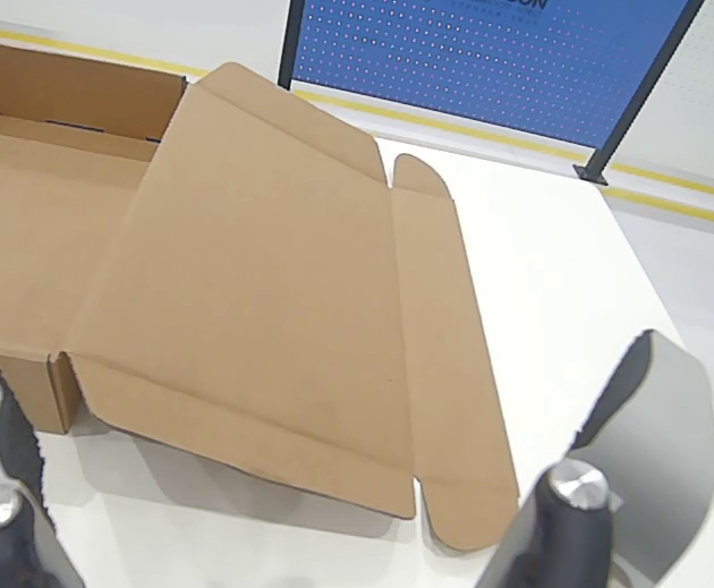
Tell me the distance from the viewpoint to the point at (394, 116). In m, please. No need to be exact.
=> 2.5 metres
Which is further into the scene, the point at (290, 475) or the point at (524, 316)?
=> the point at (524, 316)
From the camera's point of view, how much farther is the point at (96, 2) than the point at (265, 179) (m)? No need to be exact.
=> 1.8 metres
Not the pixel distance, the real one: how far is the point at (524, 316) from the point at (96, 2) (m)? No need to be exact.
=> 2.5 metres
Tell me how far it is between the point at (290, 475) and the point at (578, 175). In m, please. No need to be exact.
=> 2.7 metres
From this vantage point, how far off is the point at (579, 147) (m)? No need to be exact.
=> 2.7 metres
